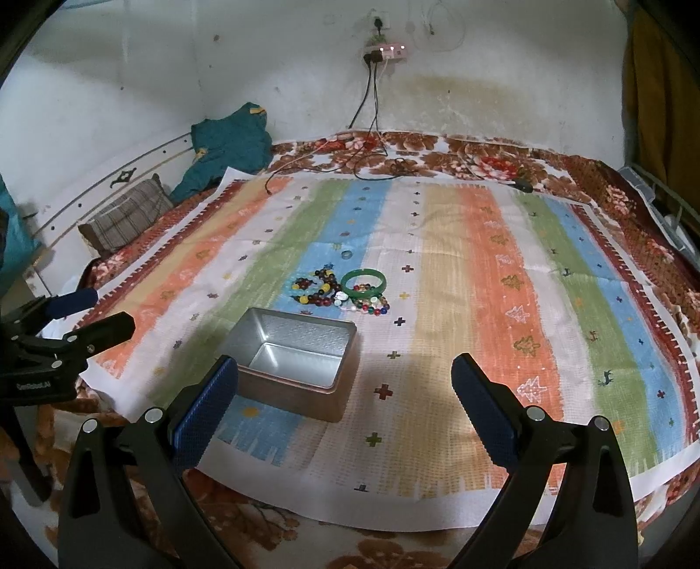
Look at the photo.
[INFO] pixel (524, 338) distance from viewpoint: 32.0 cm
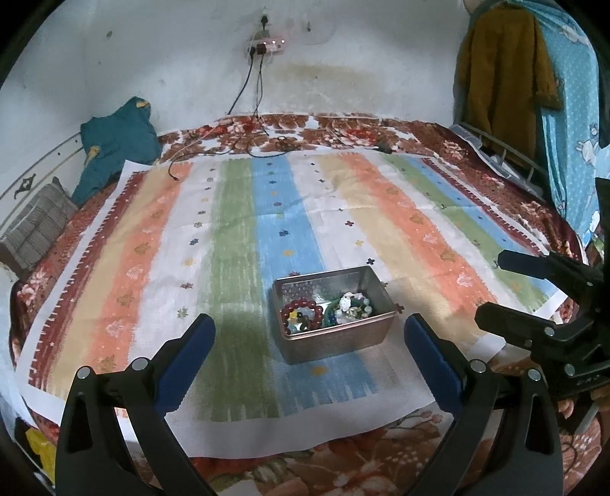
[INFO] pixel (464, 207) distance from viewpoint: 62.7 cm
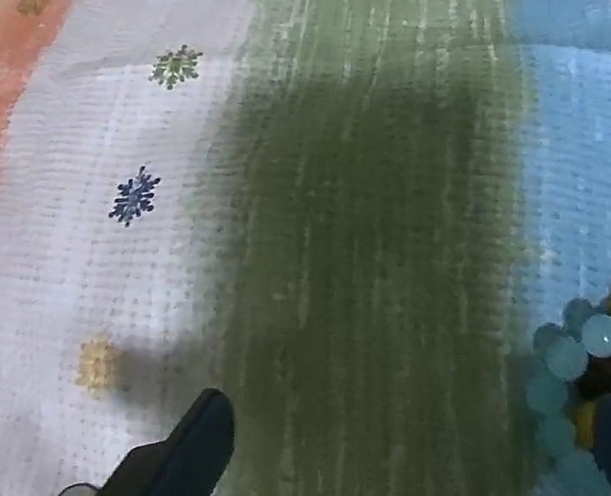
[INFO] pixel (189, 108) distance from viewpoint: 18.8 cm
